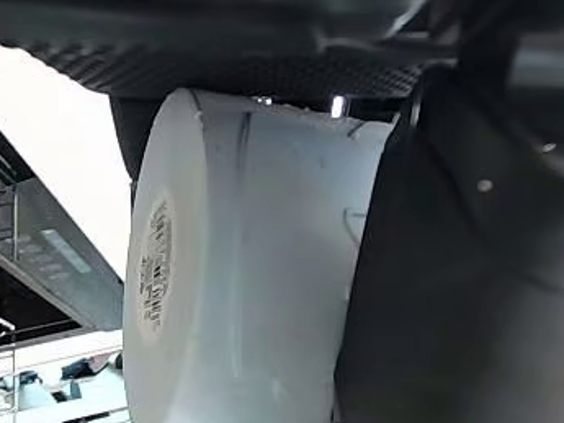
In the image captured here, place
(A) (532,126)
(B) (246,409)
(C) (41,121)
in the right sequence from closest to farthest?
(A) (532,126) → (B) (246,409) → (C) (41,121)

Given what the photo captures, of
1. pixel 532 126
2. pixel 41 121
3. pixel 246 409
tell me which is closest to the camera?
pixel 532 126

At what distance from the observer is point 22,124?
1.083 feet

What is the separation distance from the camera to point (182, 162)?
3.15 inches

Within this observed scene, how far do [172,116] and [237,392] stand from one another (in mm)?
47

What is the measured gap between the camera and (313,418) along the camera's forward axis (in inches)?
2.98

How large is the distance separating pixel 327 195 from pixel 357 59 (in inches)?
0.80

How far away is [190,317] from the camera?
0.073 m

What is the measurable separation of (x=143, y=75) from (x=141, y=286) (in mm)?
37

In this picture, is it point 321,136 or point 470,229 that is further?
point 321,136

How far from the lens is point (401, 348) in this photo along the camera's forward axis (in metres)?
0.061

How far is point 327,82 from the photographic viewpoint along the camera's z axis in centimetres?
8.4

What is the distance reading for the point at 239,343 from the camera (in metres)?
0.073

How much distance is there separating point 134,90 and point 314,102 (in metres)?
0.032

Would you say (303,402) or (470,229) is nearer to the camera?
(470,229)

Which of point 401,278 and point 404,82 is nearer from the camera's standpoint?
point 401,278

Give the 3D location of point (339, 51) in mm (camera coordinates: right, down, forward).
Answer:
(8, -21, 67)

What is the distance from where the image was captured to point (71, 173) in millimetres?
393

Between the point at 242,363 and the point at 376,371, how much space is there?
2.1cm

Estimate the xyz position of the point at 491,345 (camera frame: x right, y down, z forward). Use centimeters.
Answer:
(2.2, 1.4, 5.3)

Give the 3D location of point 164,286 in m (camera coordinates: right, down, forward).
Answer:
(-0.020, 0.013, 0.082)

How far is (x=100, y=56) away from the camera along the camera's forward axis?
0.242 ft

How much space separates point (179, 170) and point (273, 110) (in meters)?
0.018
